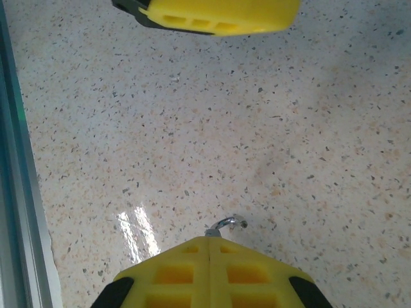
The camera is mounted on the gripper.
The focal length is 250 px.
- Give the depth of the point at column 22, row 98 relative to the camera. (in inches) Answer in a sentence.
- Relative to the camera, the point at column 22, row 98 sits at a depth of 9.5 inches.
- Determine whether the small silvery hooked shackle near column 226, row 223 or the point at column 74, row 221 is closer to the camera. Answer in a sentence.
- Between the small silvery hooked shackle near column 226, row 223 and the point at column 74, row 221, the one that comes first in depth is the small silvery hooked shackle near column 226, row 223.
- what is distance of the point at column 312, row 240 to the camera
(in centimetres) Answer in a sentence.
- The depth of the point at column 312, row 240 is 14.9 centimetres.
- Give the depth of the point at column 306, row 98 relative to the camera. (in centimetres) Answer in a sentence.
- Looking through the camera, the point at column 306, row 98 is about 17.7 centimetres away.
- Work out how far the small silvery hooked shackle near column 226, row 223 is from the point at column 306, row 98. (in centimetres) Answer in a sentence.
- A straight line from the small silvery hooked shackle near column 226, row 223 to the point at column 306, row 98 would be 10.4 centimetres long.
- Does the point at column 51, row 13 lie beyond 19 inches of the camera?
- No
